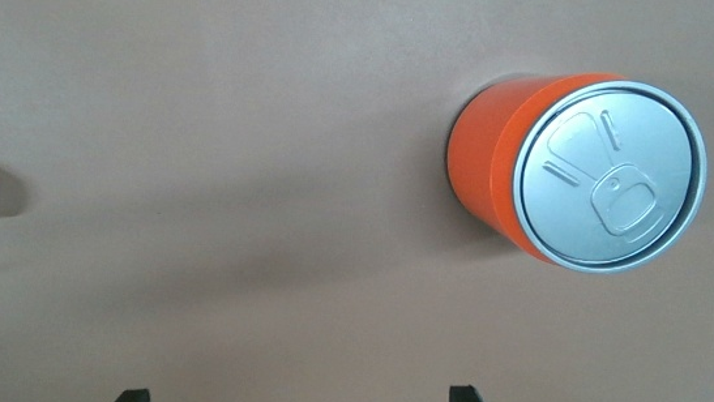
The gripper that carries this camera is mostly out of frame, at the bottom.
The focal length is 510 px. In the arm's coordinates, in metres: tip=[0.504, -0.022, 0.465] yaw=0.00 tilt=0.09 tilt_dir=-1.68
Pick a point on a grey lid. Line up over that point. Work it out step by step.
Grey lid: at (611, 166)
Where the gripper would land: (325, 180)
Error right in the picture ≈ 0.245 m
Error up in the picture ≈ 0.037 m
Picture right, in the arm's axes = (cos(yaw), sin(yaw)) = (cos(0.00), sin(0.00)) = (1.000, 0.000)
Picture up, in the arm's axes = (-sin(yaw), cos(yaw)) = (0.000, 1.000)
Move = error right × picture right + error up × picture up = 0.245 × (1.000, 0.000) + 0.037 × (0.000, 1.000) = (0.245, 0.037) m
Goal = tip + move = (0.504, -0.022) + (0.245, 0.037) = (0.749, 0.015) m
Distance to move = √(0.245² + 0.037²) = 0.248 m
Lined up before moving (within 0.02 m)? 0.248 ≥ 0.02, so no
